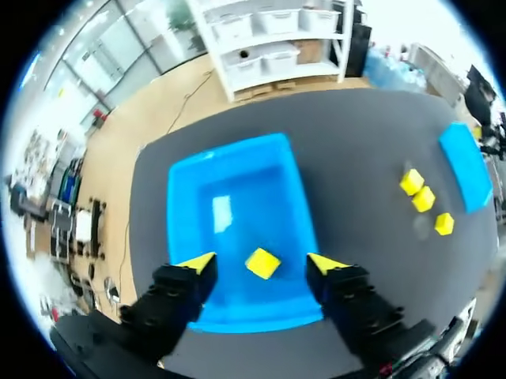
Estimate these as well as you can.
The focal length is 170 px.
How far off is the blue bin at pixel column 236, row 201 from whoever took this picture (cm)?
Its depth is about 25.7 centimetres.
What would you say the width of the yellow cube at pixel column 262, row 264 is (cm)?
My estimate is 3.5 centimetres.
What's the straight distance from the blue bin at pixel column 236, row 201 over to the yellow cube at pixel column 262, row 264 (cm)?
Best guess: 10.6 centimetres.
